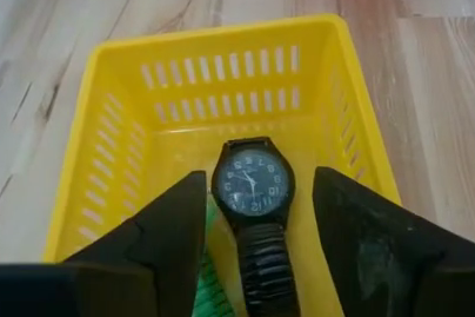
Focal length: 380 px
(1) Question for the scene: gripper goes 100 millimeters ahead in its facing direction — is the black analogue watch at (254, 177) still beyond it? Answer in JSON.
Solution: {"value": false}
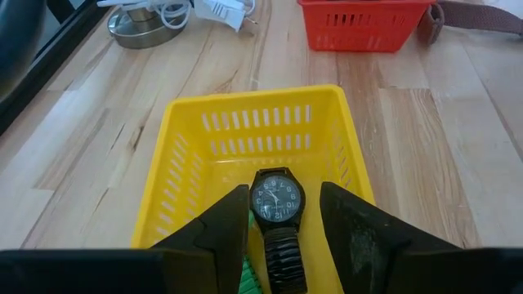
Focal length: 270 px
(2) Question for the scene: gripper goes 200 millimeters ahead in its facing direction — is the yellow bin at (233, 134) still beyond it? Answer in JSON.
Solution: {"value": false}
